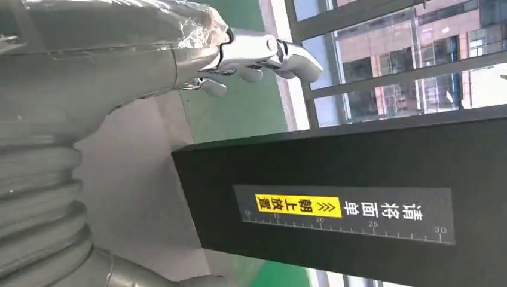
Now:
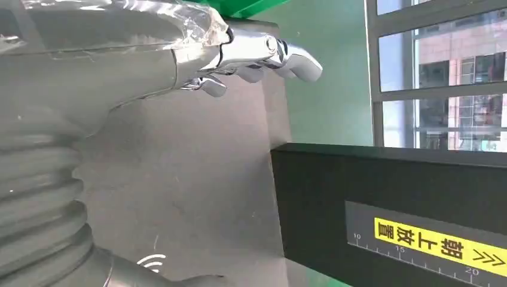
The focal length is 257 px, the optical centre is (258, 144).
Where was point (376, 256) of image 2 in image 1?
[263, 226]
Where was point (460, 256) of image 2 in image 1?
[311, 210]
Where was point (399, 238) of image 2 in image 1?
[274, 207]
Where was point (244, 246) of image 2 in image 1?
[155, 242]
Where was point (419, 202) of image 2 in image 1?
[279, 174]
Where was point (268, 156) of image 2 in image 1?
[169, 158]
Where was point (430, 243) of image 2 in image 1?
[293, 205]
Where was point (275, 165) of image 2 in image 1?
[178, 166]
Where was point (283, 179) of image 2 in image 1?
[186, 177]
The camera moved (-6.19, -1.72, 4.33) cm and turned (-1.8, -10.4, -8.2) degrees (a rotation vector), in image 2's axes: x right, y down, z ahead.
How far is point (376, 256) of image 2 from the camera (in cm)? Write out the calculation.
Same point in image 1: (263, 226)
Lens distortion: small
Without the rotation = (263, 226) rotated by (1.8, 10.4, 8.2) degrees = (299, 222)
Disparity in x = 299 - 376 = -77 px
Pixels from centre = 299 - 258 = 41 px
Depth = (focal length * move right - pixels from centre * move ahead) / disparity = (257 * (-6.19) - 41 * 4.33) / (-77) = (-1590.83 - 177.53) / (-77) = -1768.36 / (-77) = 23.0 cm
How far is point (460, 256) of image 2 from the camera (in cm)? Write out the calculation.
Same point in image 1: (311, 210)
Lens distortion: small
Without the rotation = (311, 210) rotated by (1.8, 10.4, 8.2) degrees = (351, 215)
Disparity in x = 351 - 460 = -109 px
Pixels from centre = 351 - 258 = 93 px
Depth = (focal length * move right - pixels from centre * move ahead) / disparity = (257 * (-6.19) - 93 * 4.33) / (-109) = (-1590.83 - 402.69) / (-109) = -1993.52 / (-109) = 18.3 cm
